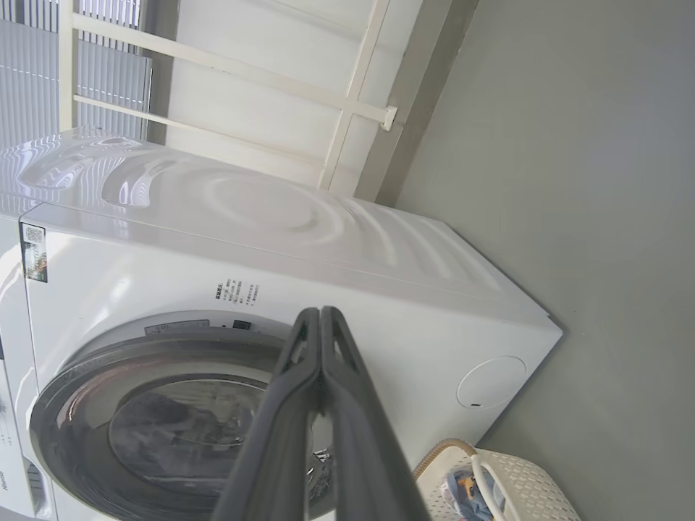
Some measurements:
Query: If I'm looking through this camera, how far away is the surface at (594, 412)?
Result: 47.8 cm.
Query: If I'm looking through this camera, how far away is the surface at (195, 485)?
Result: 54.8 cm.
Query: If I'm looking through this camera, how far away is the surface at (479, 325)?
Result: 44.6 cm.
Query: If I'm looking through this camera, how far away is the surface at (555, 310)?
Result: 54.9 cm.
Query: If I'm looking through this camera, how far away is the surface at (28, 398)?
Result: 41.3 cm.
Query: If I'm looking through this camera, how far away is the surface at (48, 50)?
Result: 89.8 cm.
